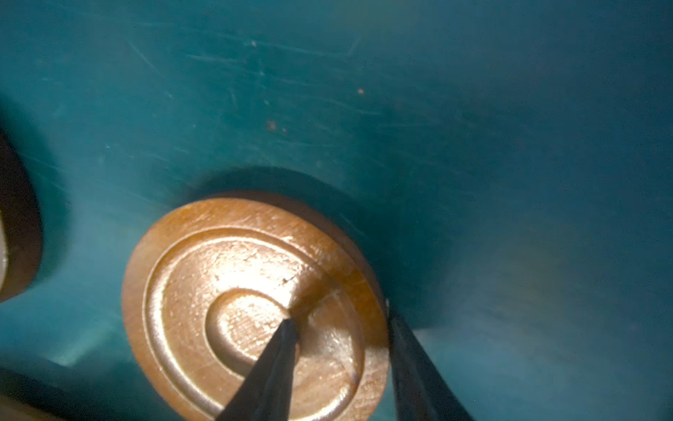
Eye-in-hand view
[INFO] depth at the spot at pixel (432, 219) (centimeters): 8.4
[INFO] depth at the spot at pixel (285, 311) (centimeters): 8.8
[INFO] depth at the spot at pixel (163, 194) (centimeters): 9.8
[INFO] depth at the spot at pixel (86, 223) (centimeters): 10.8
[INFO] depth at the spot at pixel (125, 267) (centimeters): 11.2
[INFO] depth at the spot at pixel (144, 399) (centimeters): 13.5
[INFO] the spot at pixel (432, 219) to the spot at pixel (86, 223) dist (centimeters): 14.6
